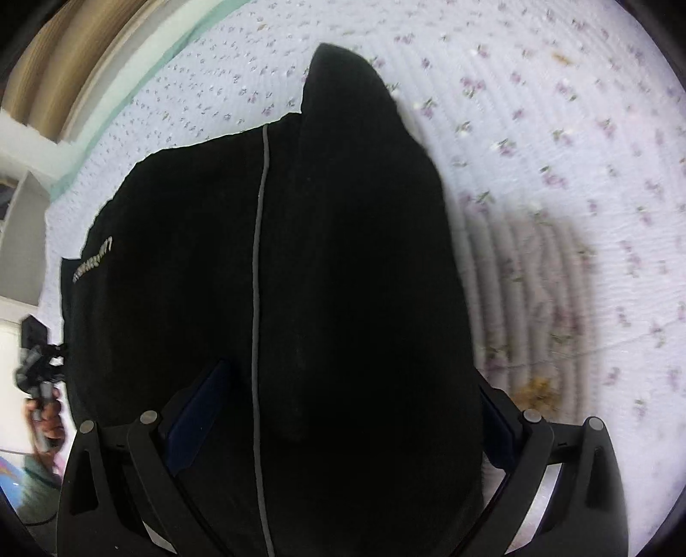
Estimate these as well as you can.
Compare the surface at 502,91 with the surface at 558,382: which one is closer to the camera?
surface at 558,382
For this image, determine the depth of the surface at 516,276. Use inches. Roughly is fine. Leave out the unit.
4
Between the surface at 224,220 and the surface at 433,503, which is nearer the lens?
surface at 433,503
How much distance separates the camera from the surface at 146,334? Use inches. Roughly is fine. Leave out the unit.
5
